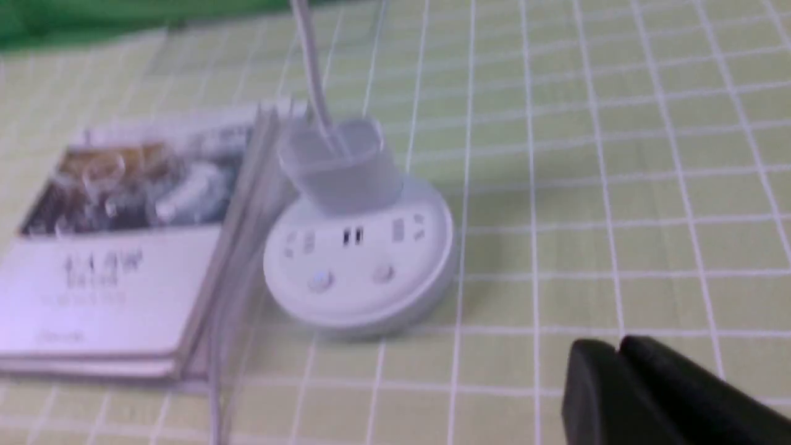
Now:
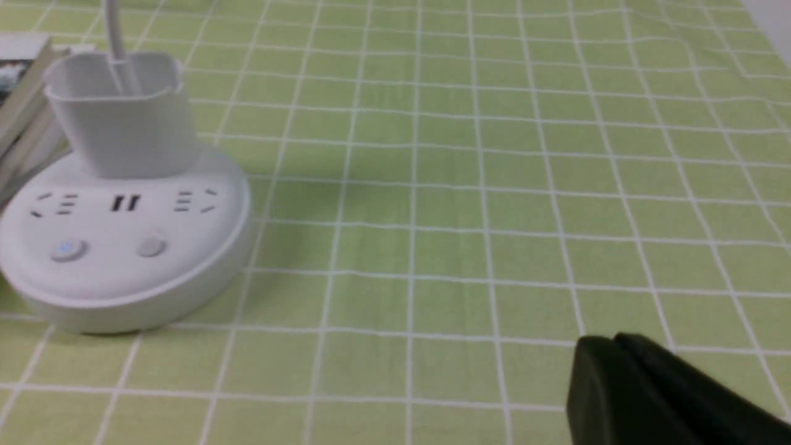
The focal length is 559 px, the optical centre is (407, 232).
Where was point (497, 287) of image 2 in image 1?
[709, 278]
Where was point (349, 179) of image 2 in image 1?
[536, 183]
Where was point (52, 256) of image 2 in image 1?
[309, 287]
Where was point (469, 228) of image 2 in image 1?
[669, 218]
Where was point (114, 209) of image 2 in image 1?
[345, 241]
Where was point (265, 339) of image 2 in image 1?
[486, 344]
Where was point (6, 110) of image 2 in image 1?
[244, 169]
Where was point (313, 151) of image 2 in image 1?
[497, 160]
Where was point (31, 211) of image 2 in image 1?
[283, 251]
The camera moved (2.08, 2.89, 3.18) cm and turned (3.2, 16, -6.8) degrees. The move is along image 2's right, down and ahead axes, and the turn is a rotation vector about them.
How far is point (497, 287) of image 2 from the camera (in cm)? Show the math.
Same point in image 1: (709, 278)
Lens distortion: small
Corrected for the turn = (709, 278) rotated by (-3.2, -16, 6.8) degrees = (523, 327)
Shift in y = 327 − 287 = 40 px
Pixels from centre = 327 − 232 = 95 px
Depth = (focal length × move down − pixels from centre × move ahead) ÷ shift = (559 × 2.89 − 95 × 3.18) ÷ 40 = (1615.51 − 302.1) ÷ 40 = 1313.41 ÷ 40 = 32.8 cm
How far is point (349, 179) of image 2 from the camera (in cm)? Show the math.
Same point in image 1: (536, 183)
Lens distortion: small
Corrected for the turn = (536, 183) rotated by (-3.2, -16, 6.8) degrees = (381, 221)
Shift in y = 221 − 179 = 42 px
Pixels from centre = 221 − 232 = -11 px
Depth = (focal length × move down − pixels from centre × move ahead) ÷ shift = (559 × 2.89 − (-11) × 3.18) ÷ 42 = (1615.51 − (-34.98)) ÷ 42 = 1650.49 ÷ 42 = 39.3 cm
